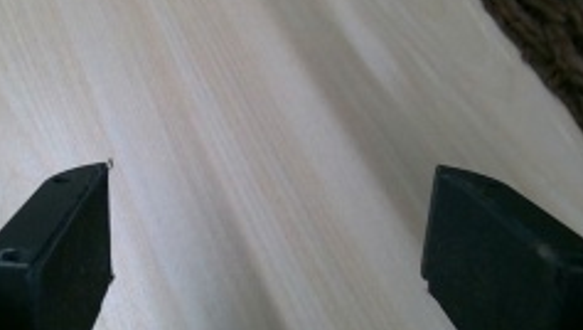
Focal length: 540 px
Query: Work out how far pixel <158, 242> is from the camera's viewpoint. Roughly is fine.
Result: 17cm
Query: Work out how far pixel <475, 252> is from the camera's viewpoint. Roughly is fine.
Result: 9cm
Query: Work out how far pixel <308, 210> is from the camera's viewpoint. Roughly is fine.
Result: 17cm
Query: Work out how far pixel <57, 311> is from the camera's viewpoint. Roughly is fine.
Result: 7cm
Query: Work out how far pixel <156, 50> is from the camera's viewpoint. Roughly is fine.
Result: 19cm
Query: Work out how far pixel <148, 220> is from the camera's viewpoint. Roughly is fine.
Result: 17cm
